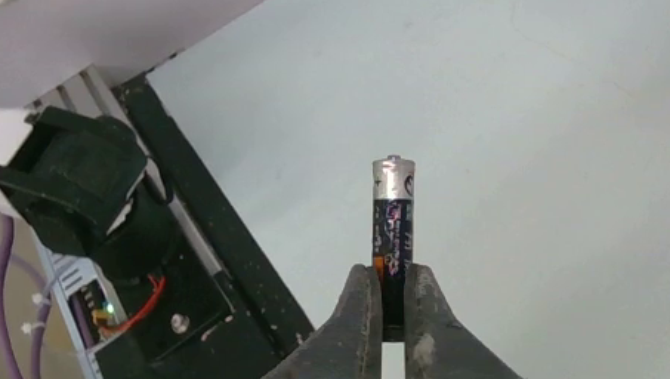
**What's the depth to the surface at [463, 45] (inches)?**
About 23.3 in

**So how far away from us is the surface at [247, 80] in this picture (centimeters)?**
About 66.3 cm

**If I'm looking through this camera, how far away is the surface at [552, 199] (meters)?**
About 0.461 m

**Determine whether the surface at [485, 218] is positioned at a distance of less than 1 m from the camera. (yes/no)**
Yes

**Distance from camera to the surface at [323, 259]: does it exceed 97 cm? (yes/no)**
No

